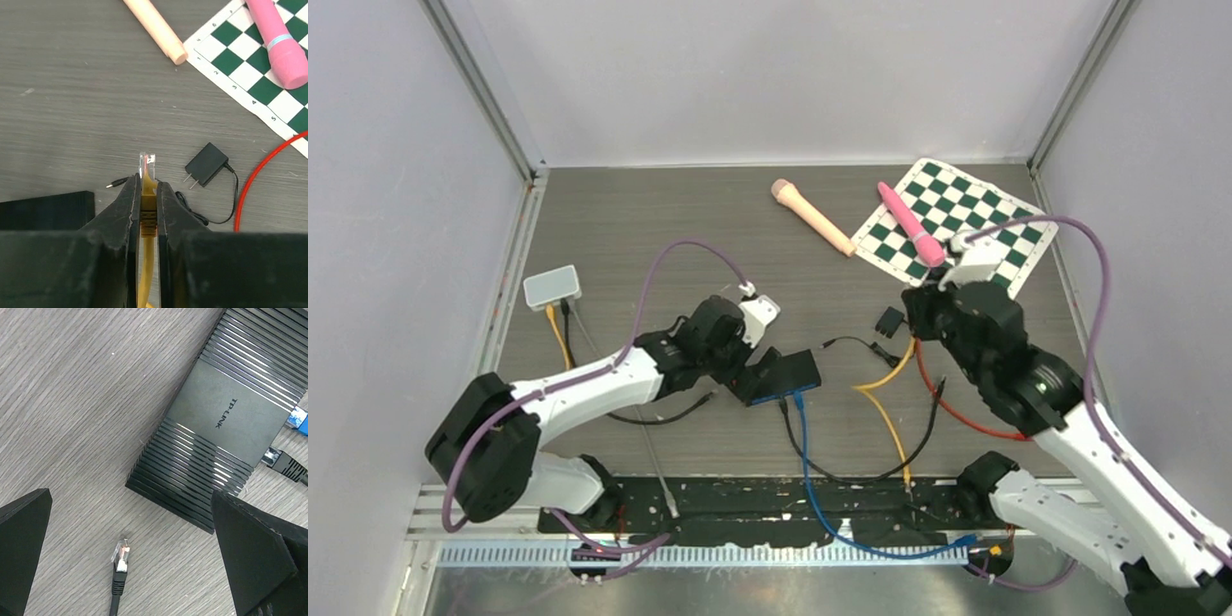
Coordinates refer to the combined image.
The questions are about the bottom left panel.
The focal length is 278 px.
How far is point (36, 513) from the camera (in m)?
0.131
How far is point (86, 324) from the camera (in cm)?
18.5
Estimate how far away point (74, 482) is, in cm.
20.4
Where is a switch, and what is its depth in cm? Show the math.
Pixel: (235, 417)
Endpoints: (184, 381), (277, 433)
Size in pixels = sqrt((277 - 184)**2 + (433 - 381)**2) = 107 px
True size ~ 6.4 cm
Distance from the camera = focal length * true size / size in pixels = 278 * 6.4 / 107 = 16.6 cm
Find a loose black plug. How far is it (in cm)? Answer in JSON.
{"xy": [120, 553], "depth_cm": 19.8}
